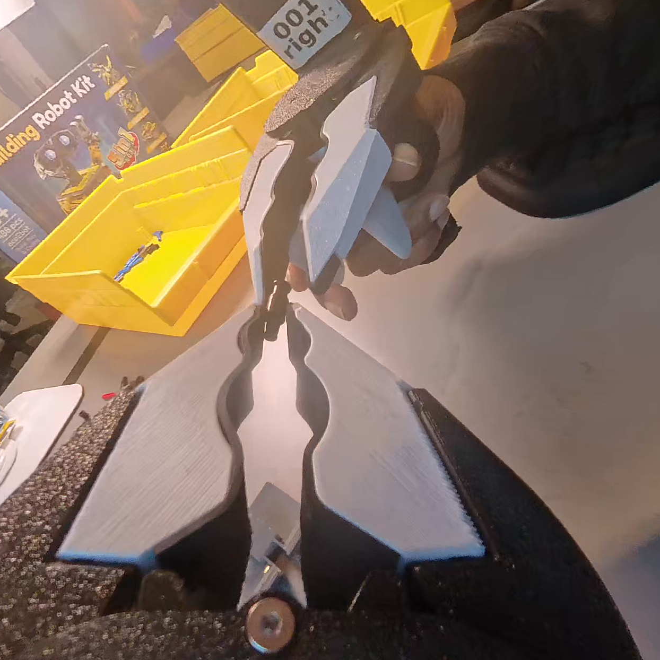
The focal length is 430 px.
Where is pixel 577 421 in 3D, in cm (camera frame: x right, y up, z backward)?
(11.0, -4.3, -20.5)

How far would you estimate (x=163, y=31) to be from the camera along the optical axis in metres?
0.852

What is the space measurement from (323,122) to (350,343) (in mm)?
123

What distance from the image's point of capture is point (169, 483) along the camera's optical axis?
0.230 feet

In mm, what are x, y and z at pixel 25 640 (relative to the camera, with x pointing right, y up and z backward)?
(-38, -39, -47)

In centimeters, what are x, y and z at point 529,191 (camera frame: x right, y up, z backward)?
(12.9, 8.9, -30.6)

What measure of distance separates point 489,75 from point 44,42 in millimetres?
636

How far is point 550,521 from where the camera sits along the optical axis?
0.072 metres

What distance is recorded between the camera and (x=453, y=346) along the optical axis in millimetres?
263

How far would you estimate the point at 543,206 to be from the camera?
0.983 ft

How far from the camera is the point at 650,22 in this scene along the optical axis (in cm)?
26.9

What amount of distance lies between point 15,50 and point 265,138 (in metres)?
0.584

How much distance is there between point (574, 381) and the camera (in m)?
0.218

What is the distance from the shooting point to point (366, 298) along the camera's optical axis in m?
0.329

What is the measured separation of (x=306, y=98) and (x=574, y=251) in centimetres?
17.7

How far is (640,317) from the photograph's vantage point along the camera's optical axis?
0.227m
